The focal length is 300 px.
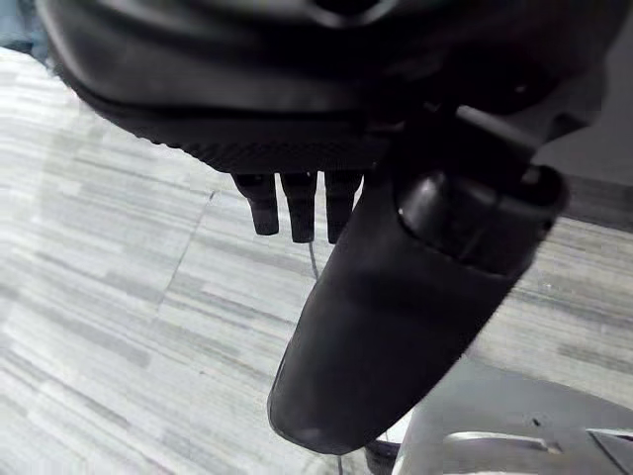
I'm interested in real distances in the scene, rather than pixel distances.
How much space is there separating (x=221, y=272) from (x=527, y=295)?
0.639 m

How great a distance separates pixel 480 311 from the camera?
62 mm

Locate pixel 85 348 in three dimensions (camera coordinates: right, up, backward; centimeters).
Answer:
(-55.1, -22.3, -66.7)

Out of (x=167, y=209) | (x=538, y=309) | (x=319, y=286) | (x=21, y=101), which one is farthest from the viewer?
(x=21, y=101)

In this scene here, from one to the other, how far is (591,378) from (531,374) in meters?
0.104

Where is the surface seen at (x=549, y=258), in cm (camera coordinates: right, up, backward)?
(43.9, -1.9, -59.8)

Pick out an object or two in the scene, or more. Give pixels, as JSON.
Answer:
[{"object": "grey striped floor", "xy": [120, 297]}]

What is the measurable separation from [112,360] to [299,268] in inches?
18.10

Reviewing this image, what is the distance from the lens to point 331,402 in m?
0.090

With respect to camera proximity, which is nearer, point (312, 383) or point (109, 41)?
point (109, 41)

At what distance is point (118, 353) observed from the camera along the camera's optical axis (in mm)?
658

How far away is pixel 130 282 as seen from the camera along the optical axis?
688 millimetres

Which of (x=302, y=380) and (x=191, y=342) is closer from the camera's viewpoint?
(x=302, y=380)

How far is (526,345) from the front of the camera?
1.826 feet

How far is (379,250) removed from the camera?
6.1cm

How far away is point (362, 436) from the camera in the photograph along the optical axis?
98 mm

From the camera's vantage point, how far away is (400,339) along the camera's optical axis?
0.069 m

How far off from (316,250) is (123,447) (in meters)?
0.572
